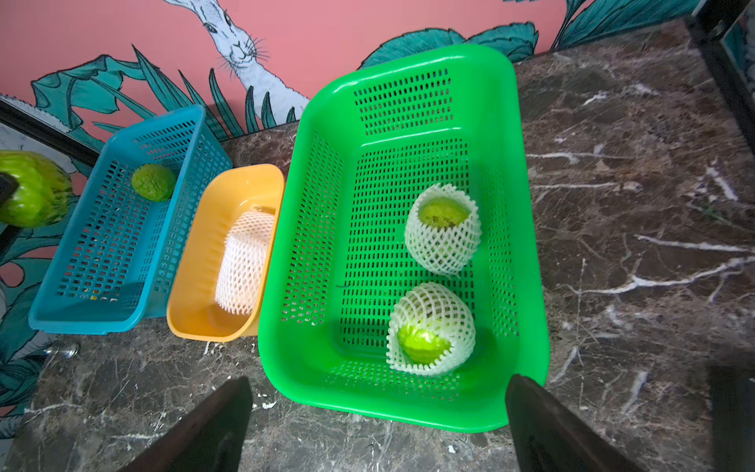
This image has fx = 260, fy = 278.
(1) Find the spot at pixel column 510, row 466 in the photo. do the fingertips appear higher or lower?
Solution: higher
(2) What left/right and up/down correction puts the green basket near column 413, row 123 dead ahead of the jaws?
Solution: right: 5.6 cm / up: 5.9 cm
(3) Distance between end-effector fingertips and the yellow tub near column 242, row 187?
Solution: roughly 44.7 cm
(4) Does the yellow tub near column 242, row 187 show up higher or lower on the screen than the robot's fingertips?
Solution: higher
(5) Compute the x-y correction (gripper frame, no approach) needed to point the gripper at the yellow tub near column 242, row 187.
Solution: left: 23.0 cm / down: 3.7 cm
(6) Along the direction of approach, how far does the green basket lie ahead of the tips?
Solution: roughly 37.0 cm
